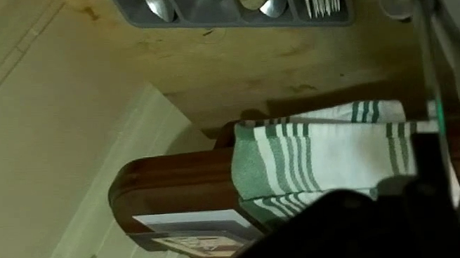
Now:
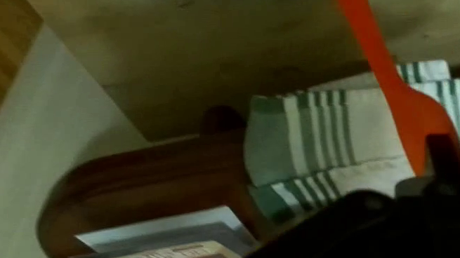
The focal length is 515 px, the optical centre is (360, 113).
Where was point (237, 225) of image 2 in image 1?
[247, 224]
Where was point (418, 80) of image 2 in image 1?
[374, 120]
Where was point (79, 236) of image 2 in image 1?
[135, 217]
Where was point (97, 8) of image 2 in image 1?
[142, 35]
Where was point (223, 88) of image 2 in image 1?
[256, 100]
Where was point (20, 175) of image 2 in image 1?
[135, 153]
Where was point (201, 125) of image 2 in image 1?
hidden
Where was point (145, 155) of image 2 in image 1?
[169, 161]
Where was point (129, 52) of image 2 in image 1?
[175, 69]
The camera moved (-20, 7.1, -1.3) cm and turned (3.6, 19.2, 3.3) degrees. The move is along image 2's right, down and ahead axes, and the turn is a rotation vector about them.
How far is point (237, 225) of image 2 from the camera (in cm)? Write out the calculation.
In image 1: (247, 224)
Lens distortion: small
Without the rotation = (247, 224) rotated by (-3.6, -19.2, -3.3) degrees = (49, 291)
Shift in x = 49 - 237 = -188 px
Pixels from centre = 49 - 360 = -311 px
Depth = (focal length * move right - pixels from centre * move ahead) / shift = (515 * (-20) - (-311) * (-1.3)) / (-188) = (-10300 - 404.3) / (-188) = -10704.3 / (-188) = 56.9 cm
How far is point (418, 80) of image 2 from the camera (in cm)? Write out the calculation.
In image 1: (374, 120)
Lens distortion: small
Without the rotation = (374, 120) rotated by (-3.6, -19.2, -3.3) degrees = (197, 158)
Shift in x = 197 - 418 = -221 px
Pixels from centre = 197 - 360 = -163 px
Depth = (focal length * move right - pixels from centre * move ahead) / shift = (515 * (-20) - (-163) * (-1.3)) / (-221) = (-10300 - 211.9) / (-221) = -10511.9 / (-221) = 47.6 cm
